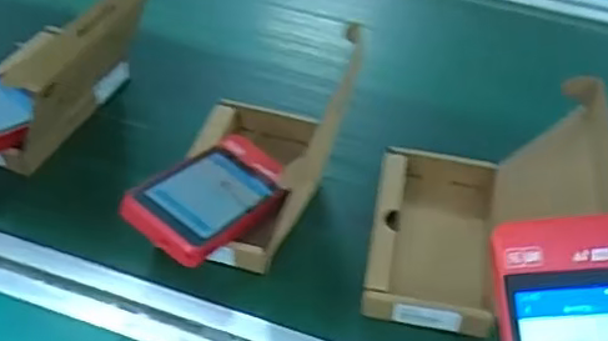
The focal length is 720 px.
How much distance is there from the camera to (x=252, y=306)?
0.485m

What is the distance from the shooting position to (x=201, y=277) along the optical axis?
1.637ft

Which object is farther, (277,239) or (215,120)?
(215,120)

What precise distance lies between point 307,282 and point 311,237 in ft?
0.170

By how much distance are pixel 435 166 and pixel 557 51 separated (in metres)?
0.486

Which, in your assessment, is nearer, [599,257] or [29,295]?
[599,257]

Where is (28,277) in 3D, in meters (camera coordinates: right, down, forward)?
(-0.188, 0.073, 0.494)

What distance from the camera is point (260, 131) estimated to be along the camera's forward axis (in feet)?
1.986

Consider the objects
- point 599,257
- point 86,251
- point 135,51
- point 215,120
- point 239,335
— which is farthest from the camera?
point 135,51

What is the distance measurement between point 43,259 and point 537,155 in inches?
13.90

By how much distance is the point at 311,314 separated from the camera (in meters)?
0.481

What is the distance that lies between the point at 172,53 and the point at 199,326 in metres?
0.420

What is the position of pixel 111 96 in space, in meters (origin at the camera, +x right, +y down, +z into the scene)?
(-0.164, -0.063, 0.618)

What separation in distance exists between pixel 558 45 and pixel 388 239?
0.596 metres

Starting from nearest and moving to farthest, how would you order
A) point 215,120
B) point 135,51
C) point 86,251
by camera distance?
point 86,251 → point 215,120 → point 135,51

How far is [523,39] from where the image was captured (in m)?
0.969

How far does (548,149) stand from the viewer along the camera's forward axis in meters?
0.494

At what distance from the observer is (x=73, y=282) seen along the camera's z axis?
494 mm

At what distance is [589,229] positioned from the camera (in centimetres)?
30.9

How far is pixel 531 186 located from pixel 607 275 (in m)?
0.208

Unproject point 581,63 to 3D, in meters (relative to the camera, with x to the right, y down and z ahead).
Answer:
(0.368, -0.142, 0.957)

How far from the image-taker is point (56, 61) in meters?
0.481
